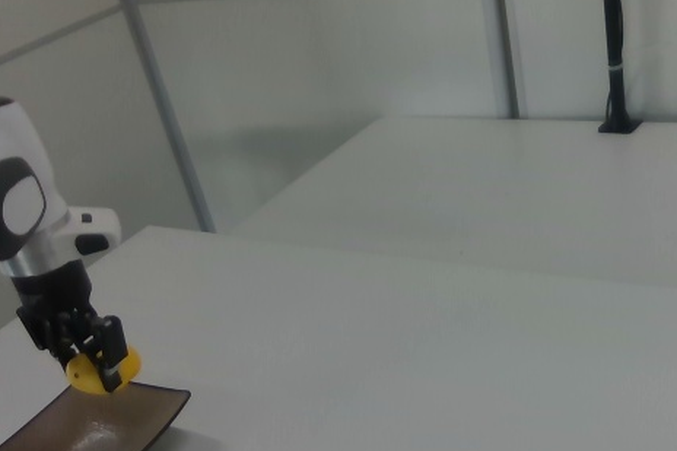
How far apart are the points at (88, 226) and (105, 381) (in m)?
0.197
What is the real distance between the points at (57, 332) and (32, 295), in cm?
7.9
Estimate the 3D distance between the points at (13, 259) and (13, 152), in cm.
12.0
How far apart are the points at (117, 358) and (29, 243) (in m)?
0.170
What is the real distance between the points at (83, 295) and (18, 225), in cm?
16.3
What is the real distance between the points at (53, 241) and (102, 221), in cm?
5.8
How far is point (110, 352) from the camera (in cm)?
100.6
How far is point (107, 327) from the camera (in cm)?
99.0
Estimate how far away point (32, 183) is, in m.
0.869
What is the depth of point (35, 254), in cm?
93.0
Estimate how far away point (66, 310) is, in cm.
98.0
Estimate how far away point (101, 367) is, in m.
1.028
